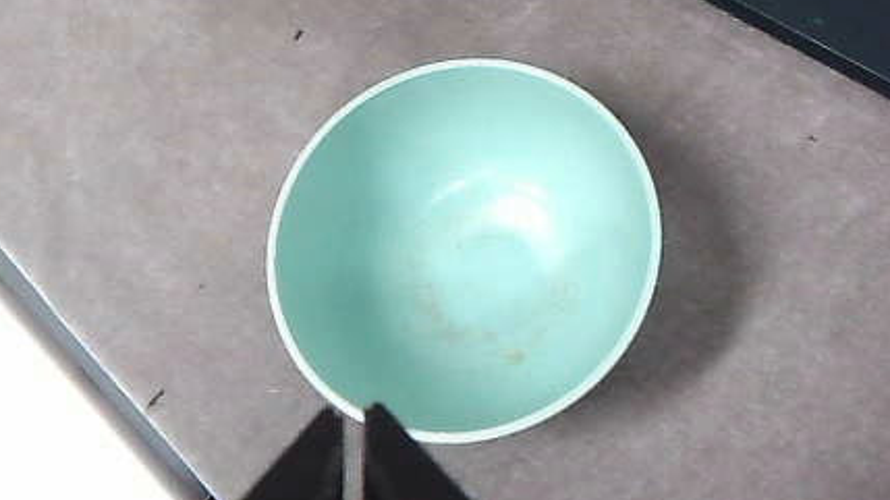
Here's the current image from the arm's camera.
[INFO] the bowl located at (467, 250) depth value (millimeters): 334
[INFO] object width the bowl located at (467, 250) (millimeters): 118
